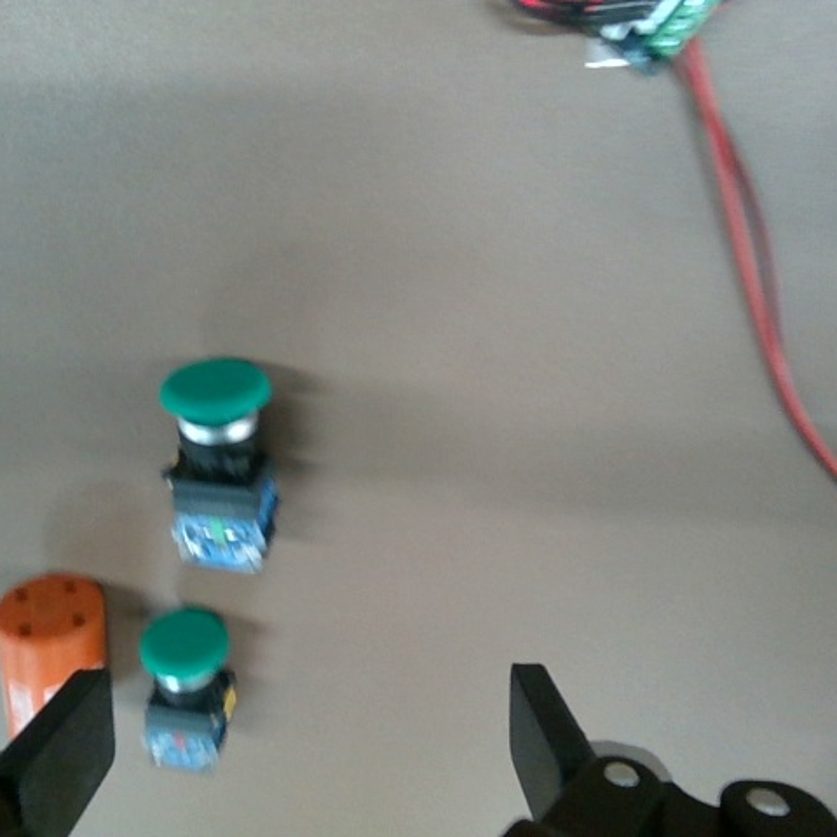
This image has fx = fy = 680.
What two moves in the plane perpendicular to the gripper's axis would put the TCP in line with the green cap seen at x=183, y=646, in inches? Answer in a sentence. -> The gripper should go 2.6 inches to the left and 1.9 inches down.
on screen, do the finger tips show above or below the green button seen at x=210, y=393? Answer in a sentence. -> The finger tips appear below the green button seen at x=210, y=393 in the image.
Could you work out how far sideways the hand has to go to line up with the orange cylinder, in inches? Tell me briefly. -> Looks like 4.9 inches to the left.
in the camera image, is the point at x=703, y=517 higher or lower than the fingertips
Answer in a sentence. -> In the camera image, the point at x=703, y=517 appears higher than the fingertips.
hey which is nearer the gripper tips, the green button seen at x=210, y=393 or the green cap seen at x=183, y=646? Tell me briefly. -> The nearer one: the green button.
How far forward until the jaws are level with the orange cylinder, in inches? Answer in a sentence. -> It's 5.0 inches.
